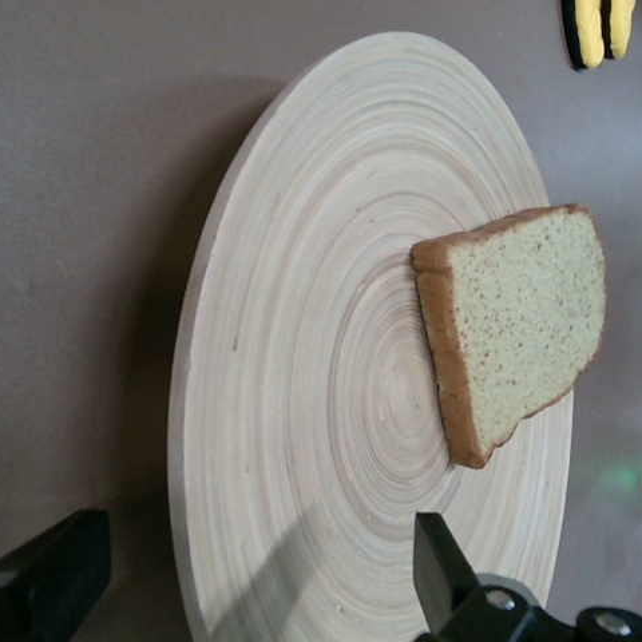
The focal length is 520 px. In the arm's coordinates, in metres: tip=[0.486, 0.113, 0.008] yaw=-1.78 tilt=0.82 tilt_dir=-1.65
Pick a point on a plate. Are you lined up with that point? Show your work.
Plate: pixel (318, 335)
Going straight down, the gripper lands at: (263, 522)
Error right in the picture ~ 0.028 m
Error up in the picture ~ 0.059 m
Picture right, in the arm's axes = (cos(yaw), sin(yaw)) = (cos(-1.78), sin(-1.78)) = (-0.208, -0.978)
Picture up, in the arm's axes = (-sin(yaw), cos(yaw)) = (0.978, -0.208)
Move = error right * picture right + error up * picture up = 0.028 * (-0.208, -0.978) + 0.059 * (0.978, -0.208) = (0.052, -0.040) m
Target = tip + move = (0.486, 0.113) + (0.052, -0.040) = (0.538, 0.073) m
Distance to move = sqrt(0.052**2 + (-0.040)**2) = 0.066 m
Lined up (within 0.02 m)? 0.066 >= 0.02, so no
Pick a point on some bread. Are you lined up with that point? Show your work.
Bread: pixel (519, 321)
Going straight down, the gripper lands at: (263, 522)
Error right in the picture ~ 0.160 m
Error up in the picture ~ 0.064 m
Picture right, in the arm's axes = (cos(yaw), sin(yaw)) = (cos(-1.78), sin(-1.78)) = (-0.208, -0.978)
Picture up, in the arm's axes = (-sin(yaw), cos(yaw)) = (0.978, -0.208)
Move = error right * picture right + error up * picture up = 0.160 * (-0.208, -0.978) + 0.064 * (0.978, -0.208) = (0.029, -0.170) m
Target = tip + move = (0.486, 0.113) + (0.029, -0.170) = (0.515, -0.057) m
Distance to move = sqrt(0.029**2 + (-0.170)**2) = 0.172 m
Lined up (within 0.02 m)? 0.172 >= 0.02, so no
